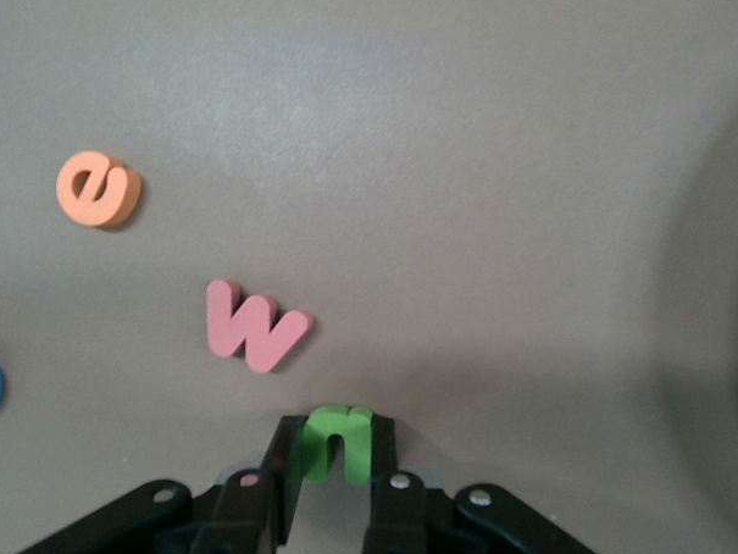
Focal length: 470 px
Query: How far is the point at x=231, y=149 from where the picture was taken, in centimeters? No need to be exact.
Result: 16 cm
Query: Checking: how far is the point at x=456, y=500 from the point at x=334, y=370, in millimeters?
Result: 64 mm
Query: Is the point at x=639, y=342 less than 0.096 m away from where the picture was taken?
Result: No
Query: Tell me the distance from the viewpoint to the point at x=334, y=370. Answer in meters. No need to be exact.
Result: 0.16 m
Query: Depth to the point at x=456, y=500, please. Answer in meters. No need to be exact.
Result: 0.11 m
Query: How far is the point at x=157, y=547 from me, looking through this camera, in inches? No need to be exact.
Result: 4 in
